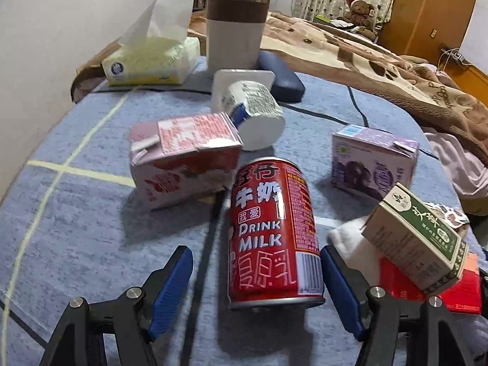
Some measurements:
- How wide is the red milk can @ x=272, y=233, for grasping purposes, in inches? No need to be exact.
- 2 in
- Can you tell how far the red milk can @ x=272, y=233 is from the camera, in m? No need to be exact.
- 0.10 m
